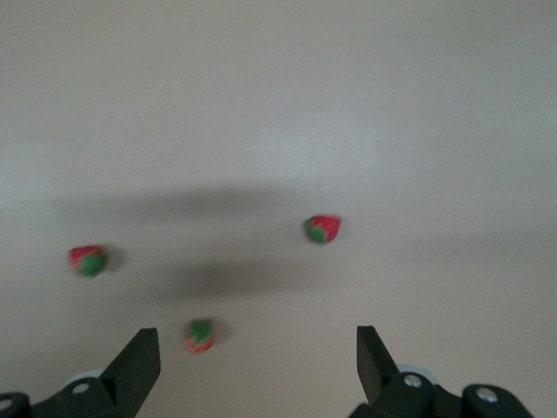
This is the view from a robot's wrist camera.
More than 1 cm wide: is that true of the small red strawberry at (322, 226)?
yes
